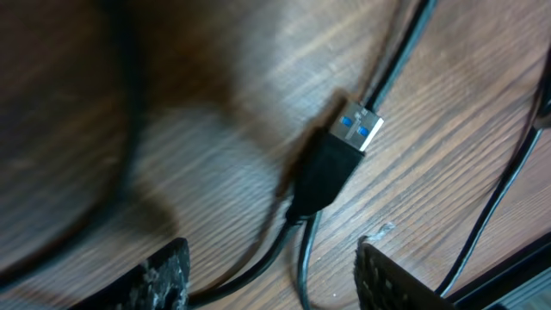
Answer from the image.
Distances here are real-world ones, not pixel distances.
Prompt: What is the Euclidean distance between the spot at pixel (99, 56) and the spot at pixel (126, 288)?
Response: 0.052 m

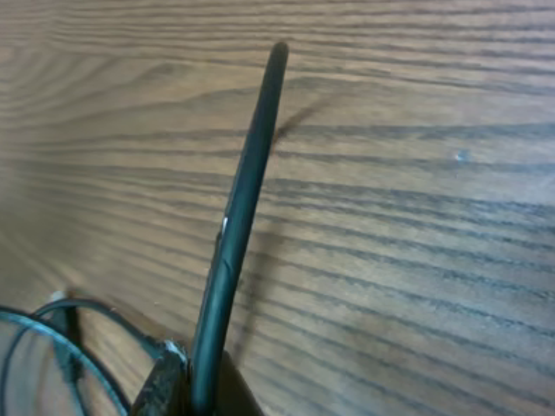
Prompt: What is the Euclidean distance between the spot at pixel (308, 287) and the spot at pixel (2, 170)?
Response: 0.251 m

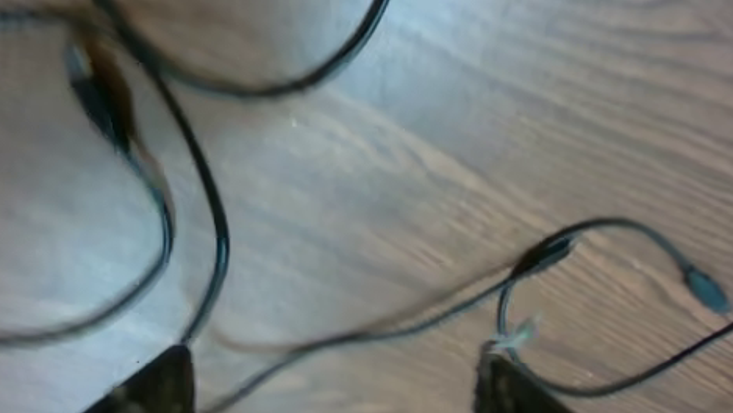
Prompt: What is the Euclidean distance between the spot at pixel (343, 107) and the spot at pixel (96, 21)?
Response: 0.113 m

